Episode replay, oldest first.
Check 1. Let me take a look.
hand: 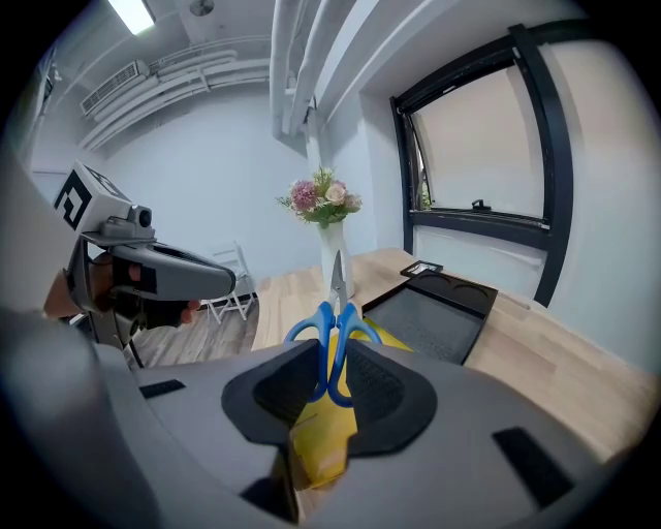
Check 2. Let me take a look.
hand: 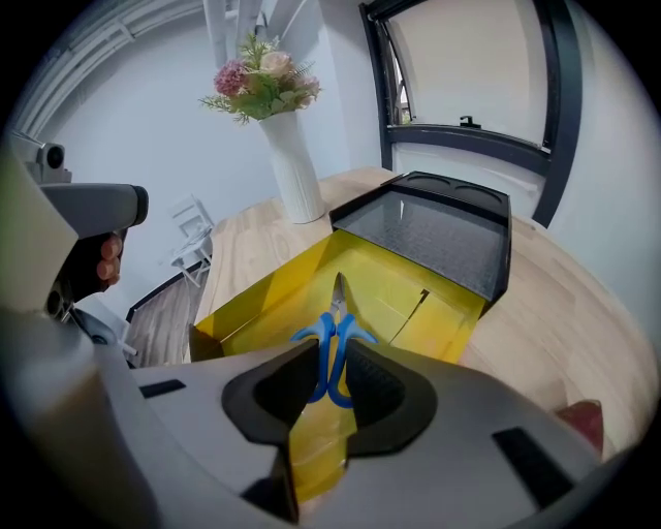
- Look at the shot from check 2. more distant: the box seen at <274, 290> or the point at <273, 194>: the point at <273, 194>
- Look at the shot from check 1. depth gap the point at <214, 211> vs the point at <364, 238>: 35.1 cm
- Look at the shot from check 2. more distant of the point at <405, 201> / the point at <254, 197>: the point at <254, 197>
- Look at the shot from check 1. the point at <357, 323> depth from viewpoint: 12.0 cm
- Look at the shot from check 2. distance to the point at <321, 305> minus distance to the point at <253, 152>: -113.1 cm
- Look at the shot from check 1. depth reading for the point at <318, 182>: 31.6 cm
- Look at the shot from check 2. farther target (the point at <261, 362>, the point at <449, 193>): the point at <449, 193>
